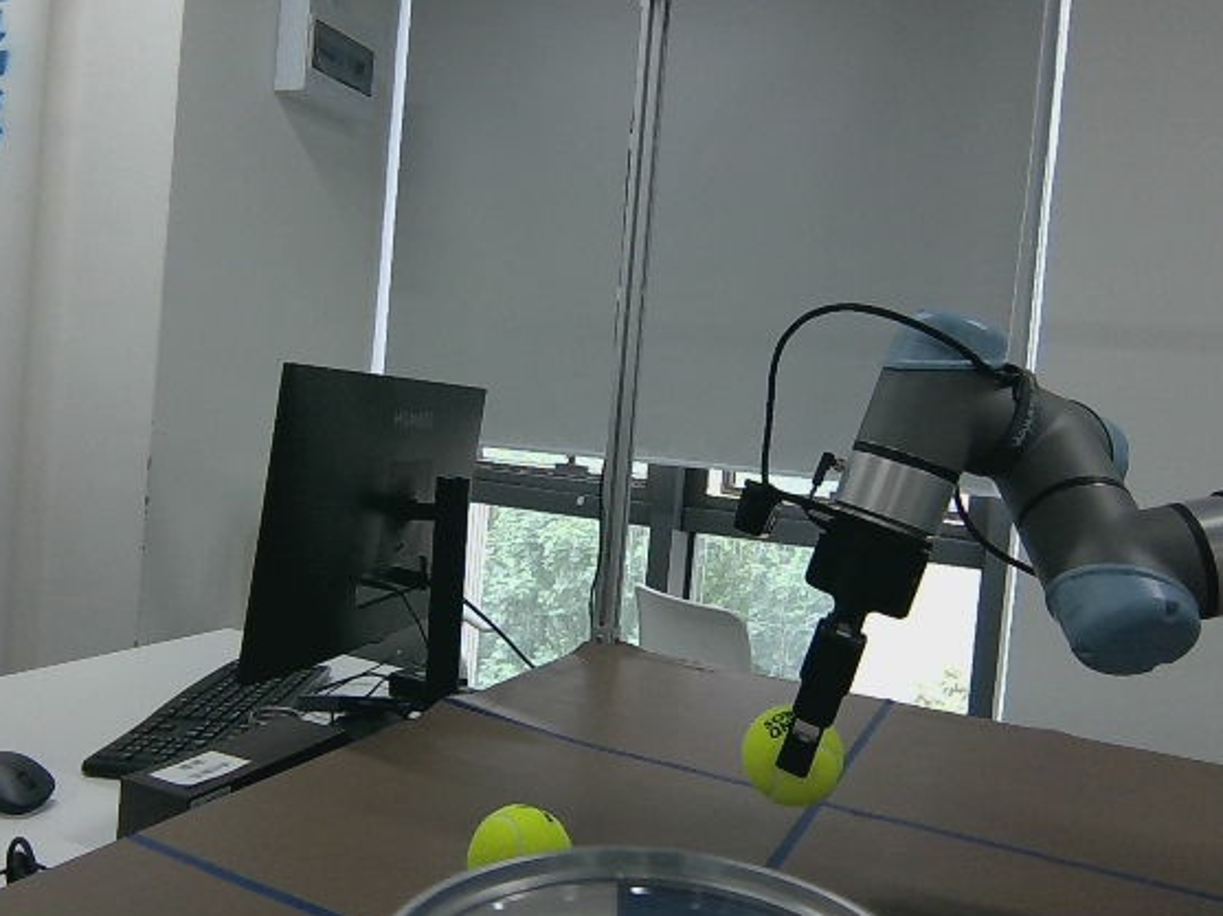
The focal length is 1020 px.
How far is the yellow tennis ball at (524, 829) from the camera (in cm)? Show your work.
Real size ≈ 5.9 cm
Edges: (470, 841), (560, 822)
Apparent size = √((560 − 470)² + (841 − 822)²) = 92 px
Depth = focal length × real size ÷ apparent size = 1020 × 5.9 ÷ 92 = 65.4 cm
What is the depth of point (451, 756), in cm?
92.2
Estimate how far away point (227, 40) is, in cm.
234.1
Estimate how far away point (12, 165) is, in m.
2.257
